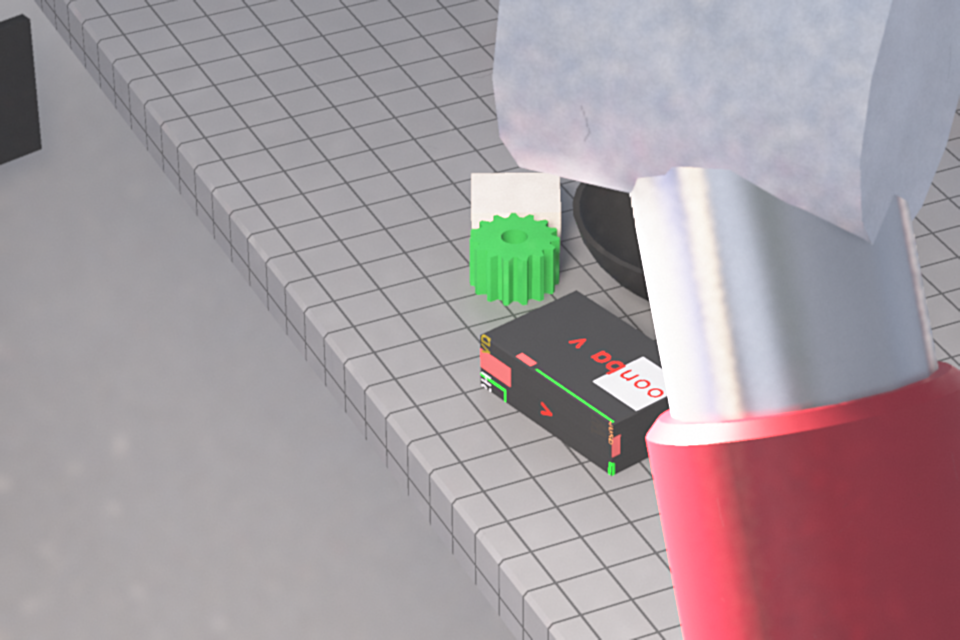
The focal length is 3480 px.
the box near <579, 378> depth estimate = 4.8 ft
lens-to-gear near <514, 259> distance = 5.0 ft
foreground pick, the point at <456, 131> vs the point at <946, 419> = The point at <946, 419>
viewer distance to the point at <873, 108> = 2.1 ft
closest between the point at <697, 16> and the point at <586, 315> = The point at <697, 16>
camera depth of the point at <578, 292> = 4.9 ft
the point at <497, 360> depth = 4.8 ft
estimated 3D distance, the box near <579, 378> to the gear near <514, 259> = 0.3 ft
